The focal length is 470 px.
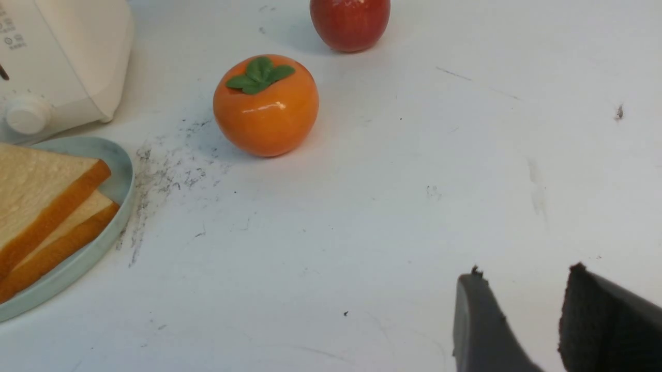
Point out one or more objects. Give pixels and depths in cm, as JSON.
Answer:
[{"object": "plate", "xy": [121, 171], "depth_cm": 39.2}]

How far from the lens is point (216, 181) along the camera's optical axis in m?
0.380

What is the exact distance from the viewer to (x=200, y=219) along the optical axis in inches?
13.78

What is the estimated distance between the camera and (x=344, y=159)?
14.66 inches

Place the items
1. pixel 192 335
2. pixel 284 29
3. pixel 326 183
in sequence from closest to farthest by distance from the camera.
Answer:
1. pixel 192 335
2. pixel 326 183
3. pixel 284 29

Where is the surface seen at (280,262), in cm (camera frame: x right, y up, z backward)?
(-4.0, -4.4, -30.6)

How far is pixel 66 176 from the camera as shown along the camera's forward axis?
35.3cm

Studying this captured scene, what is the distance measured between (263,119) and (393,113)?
0.119 meters

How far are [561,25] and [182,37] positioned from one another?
0.452m

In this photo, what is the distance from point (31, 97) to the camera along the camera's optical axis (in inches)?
16.10

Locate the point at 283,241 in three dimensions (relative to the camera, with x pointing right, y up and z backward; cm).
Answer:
(-3.9, -3.1, -31.9)

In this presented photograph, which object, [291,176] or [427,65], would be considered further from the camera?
[427,65]

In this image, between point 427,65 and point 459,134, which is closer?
point 459,134

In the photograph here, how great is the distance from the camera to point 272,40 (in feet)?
1.842

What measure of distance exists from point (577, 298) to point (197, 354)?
218 millimetres

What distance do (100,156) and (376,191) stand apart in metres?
0.249

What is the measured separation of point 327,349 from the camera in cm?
25.5

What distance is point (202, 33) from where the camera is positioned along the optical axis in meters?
0.615
